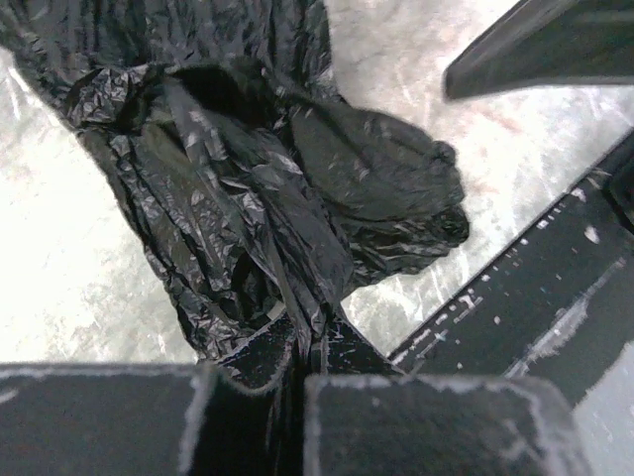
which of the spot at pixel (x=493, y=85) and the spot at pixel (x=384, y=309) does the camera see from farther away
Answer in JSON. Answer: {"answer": "spot at pixel (x=384, y=309)"}
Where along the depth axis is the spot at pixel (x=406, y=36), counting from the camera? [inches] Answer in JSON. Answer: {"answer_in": 11.7}
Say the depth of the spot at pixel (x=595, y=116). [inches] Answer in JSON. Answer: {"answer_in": 12.5}
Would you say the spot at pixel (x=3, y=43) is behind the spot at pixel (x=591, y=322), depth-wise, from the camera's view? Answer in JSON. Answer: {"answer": false}
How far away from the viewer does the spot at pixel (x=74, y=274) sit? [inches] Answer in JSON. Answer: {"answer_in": 9.8}
